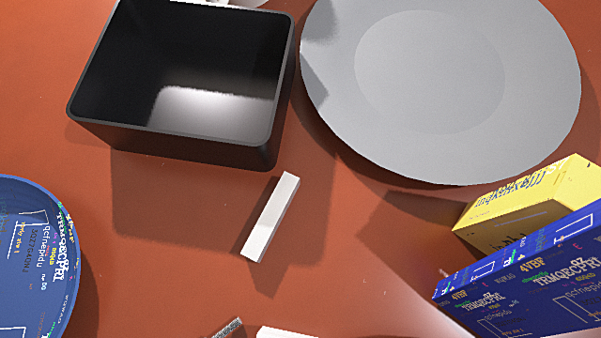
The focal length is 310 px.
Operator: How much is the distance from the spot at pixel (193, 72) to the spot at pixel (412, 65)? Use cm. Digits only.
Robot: 22.3
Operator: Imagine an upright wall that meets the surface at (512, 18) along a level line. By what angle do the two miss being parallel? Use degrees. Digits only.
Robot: 66
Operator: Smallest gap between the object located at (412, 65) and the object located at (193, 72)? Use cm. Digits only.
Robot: 0.4
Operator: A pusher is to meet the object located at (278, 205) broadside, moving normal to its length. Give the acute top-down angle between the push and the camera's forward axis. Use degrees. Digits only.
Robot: 64
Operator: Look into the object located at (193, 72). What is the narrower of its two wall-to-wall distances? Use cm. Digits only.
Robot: 12.4
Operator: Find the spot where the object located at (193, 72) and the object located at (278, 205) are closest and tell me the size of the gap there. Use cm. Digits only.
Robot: 1.5
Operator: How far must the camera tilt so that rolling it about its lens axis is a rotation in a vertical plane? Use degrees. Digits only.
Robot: 70
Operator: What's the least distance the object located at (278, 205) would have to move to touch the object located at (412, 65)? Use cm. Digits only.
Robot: 4.9
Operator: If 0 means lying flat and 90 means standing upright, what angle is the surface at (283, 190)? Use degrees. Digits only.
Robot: 0
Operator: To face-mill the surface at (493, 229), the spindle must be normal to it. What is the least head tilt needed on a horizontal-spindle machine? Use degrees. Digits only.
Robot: 0
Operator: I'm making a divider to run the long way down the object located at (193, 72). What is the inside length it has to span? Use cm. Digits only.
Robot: 15.5
